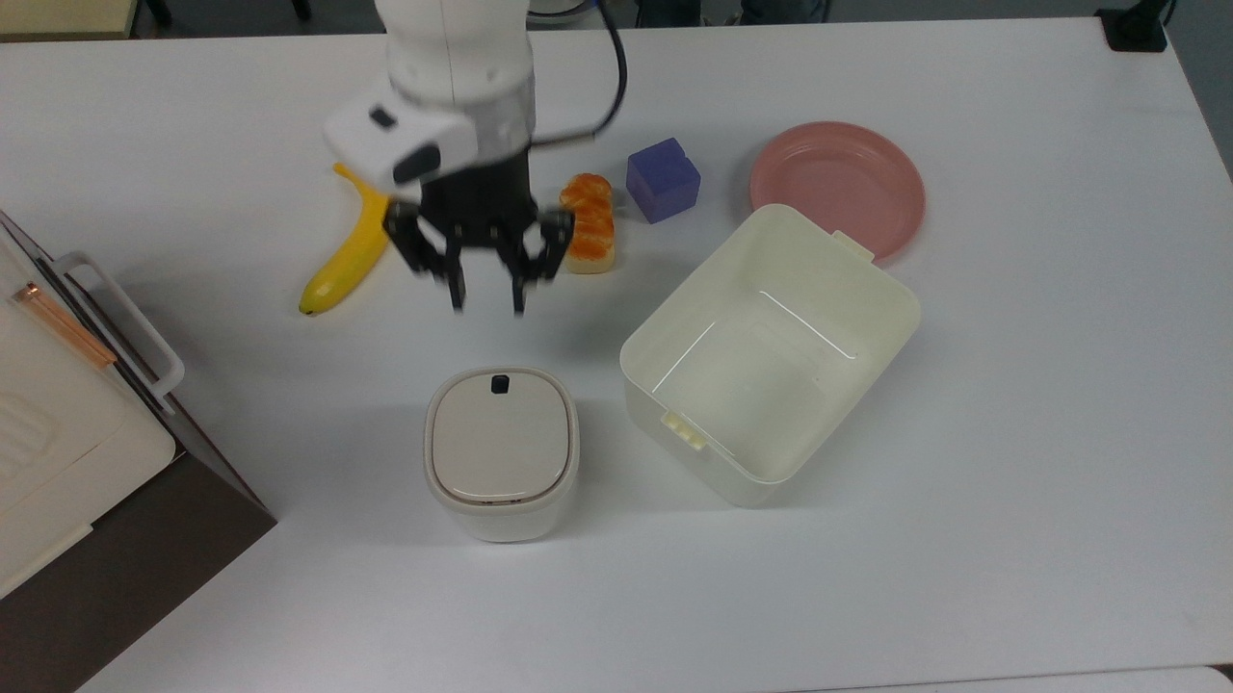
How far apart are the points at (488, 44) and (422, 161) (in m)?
0.079
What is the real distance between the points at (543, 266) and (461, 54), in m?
0.200
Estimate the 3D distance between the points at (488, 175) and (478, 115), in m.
0.053
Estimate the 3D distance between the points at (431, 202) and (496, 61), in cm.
12.6
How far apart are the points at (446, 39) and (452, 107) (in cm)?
4.3
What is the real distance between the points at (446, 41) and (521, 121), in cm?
7.8
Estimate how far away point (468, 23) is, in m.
0.457
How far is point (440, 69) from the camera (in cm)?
48.1
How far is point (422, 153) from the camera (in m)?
0.502
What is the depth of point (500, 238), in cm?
61.3
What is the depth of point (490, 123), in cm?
51.2
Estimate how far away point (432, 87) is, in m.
0.488
